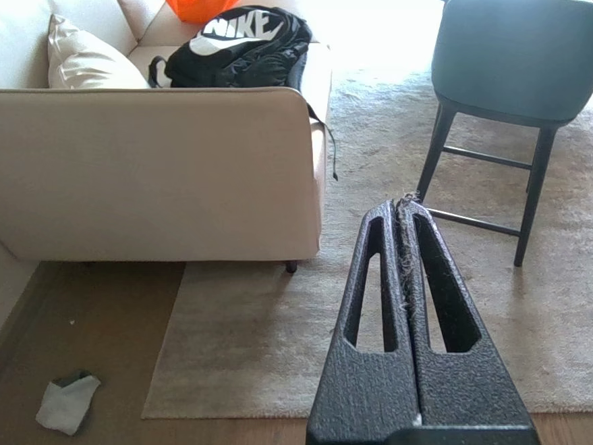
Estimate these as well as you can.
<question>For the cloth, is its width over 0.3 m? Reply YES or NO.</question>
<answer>NO</answer>
